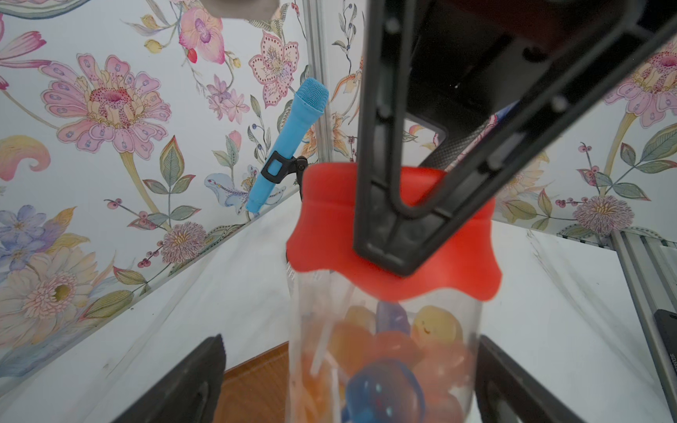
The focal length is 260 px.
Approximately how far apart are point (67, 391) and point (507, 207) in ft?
2.783

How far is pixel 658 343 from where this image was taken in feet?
1.131

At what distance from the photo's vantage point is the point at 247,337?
397 millimetres

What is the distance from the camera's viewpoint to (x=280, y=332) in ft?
1.310

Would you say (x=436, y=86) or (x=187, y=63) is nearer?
(x=436, y=86)

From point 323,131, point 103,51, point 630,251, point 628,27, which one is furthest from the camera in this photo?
point 323,131

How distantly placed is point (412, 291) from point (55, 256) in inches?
21.35

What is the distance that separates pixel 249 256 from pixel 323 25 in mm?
593

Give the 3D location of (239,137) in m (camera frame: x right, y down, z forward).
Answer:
(-0.228, -0.160, 0.609)

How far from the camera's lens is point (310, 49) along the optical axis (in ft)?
2.374

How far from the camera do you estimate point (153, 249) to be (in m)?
0.507

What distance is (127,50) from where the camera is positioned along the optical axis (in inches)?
16.09

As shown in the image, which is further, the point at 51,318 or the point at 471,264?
the point at 51,318

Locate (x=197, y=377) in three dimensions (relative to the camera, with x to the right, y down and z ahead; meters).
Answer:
(-0.043, 0.047, 0.083)

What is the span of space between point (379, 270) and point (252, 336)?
0.396m

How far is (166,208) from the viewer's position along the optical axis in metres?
0.510

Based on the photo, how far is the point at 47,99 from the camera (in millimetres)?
354

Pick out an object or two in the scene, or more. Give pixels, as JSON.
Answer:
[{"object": "clear plastic jar", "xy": [312, 324]}]
